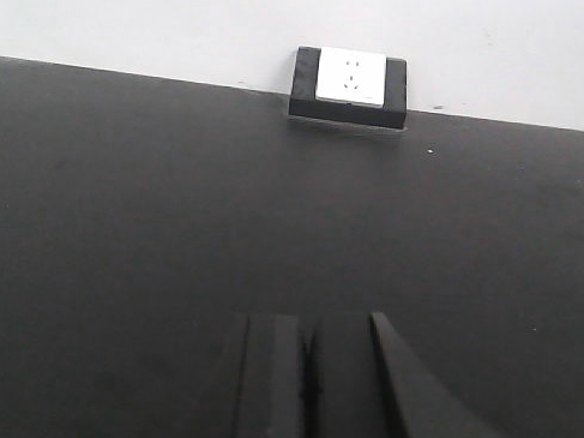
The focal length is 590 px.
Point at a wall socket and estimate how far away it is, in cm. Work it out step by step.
Pixel: (351, 75)
Edges: (317, 72), (384, 81)
Apparent size = √((384 − 317)² + (81 − 72)²) = 68 px
Real size ≈ 8.7 cm
Depth = focal length × real size ÷ apparent size = 590 × 8.7 ÷ 68 = 75.5 cm
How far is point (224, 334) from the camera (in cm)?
37.3
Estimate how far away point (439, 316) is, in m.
0.42
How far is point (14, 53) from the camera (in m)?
0.82
